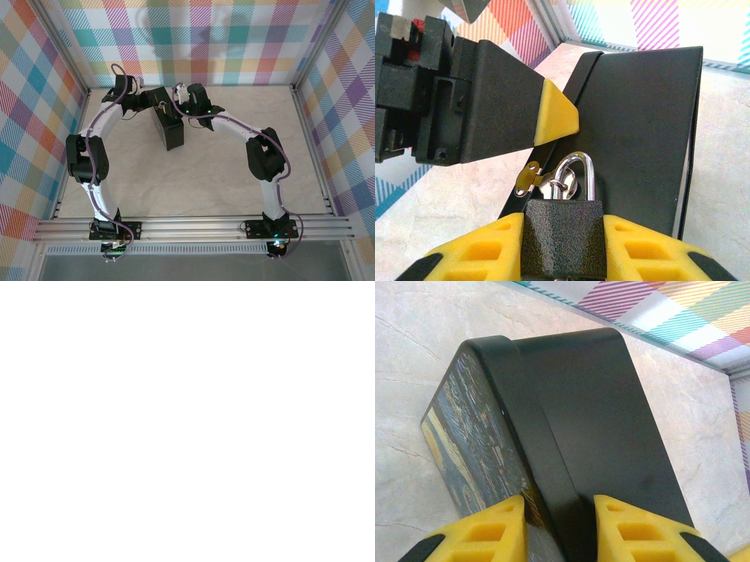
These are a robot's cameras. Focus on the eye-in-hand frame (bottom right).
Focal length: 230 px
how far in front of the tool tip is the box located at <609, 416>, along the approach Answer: Approx. 0.028 m
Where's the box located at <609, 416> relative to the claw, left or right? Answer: Right
